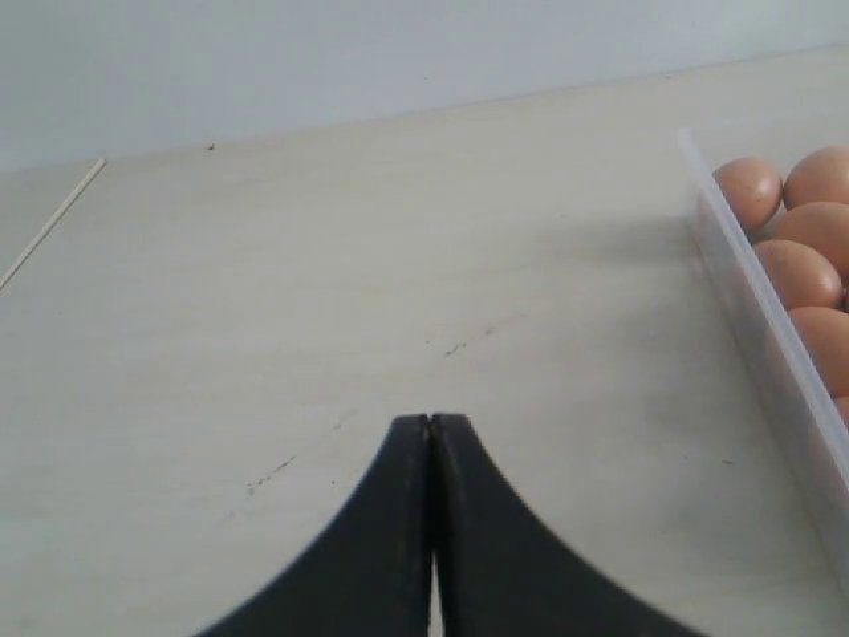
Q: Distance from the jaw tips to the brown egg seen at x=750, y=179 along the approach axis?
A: ~26.8 centimeters
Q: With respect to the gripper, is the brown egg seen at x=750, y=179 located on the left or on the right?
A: Right
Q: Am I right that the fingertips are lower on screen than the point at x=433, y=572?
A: No
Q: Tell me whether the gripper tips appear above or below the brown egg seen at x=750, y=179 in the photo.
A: Below
